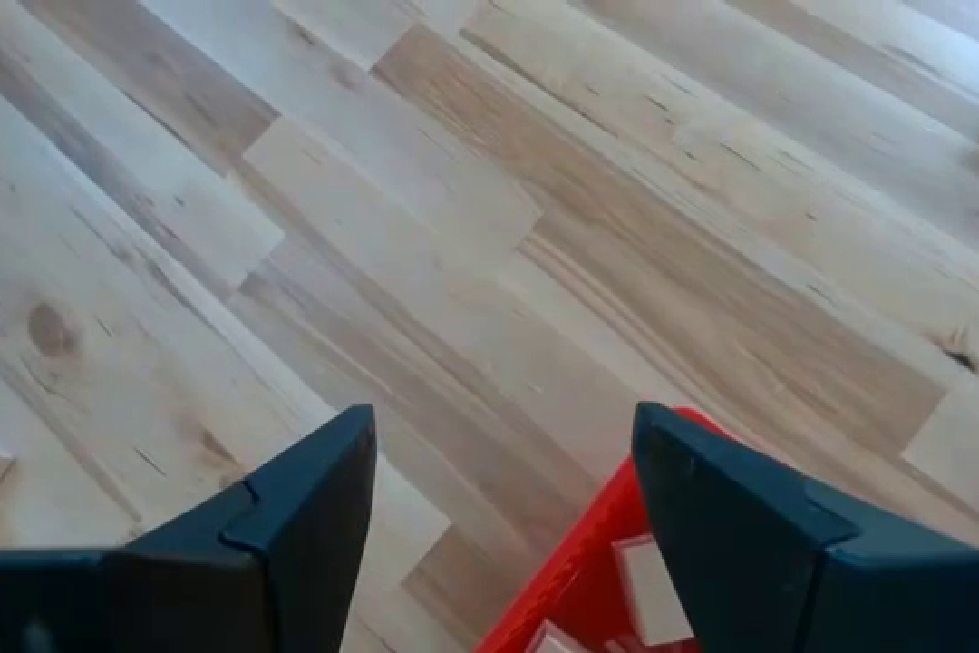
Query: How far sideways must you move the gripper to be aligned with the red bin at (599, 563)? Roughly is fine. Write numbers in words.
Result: Right four centimetres.
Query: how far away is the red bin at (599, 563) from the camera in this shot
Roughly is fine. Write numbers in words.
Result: Twenty centimetres.
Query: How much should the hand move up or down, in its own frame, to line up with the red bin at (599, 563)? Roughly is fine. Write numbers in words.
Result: Down nine centimetres.
